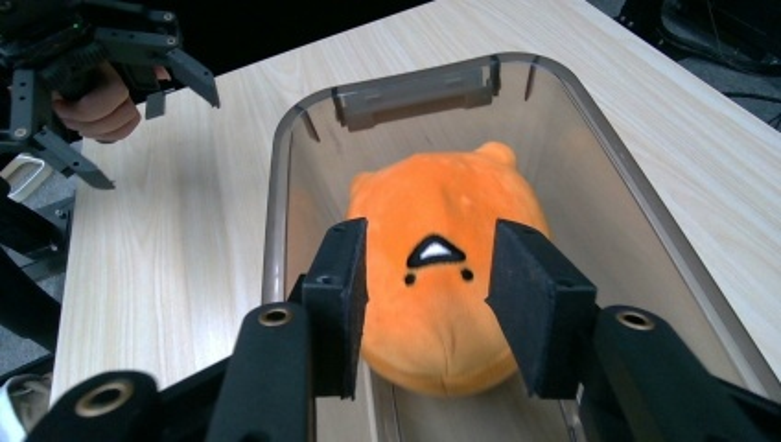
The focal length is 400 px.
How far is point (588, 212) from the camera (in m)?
0.207
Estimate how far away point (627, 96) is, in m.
0.377
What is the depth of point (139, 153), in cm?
42.8
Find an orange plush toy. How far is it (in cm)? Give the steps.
Position in the image: (431, 201)
Opposite edges: (442, 154), (464, 392)
Size in the image = √((464 − 442)² + (392 − 154)²) = 239 px
Real size ≈ 12.6 cm
Distance = focal length × real size ÷ size in the image = 400 × 12.6 ÷ 239 = 21.1 cm
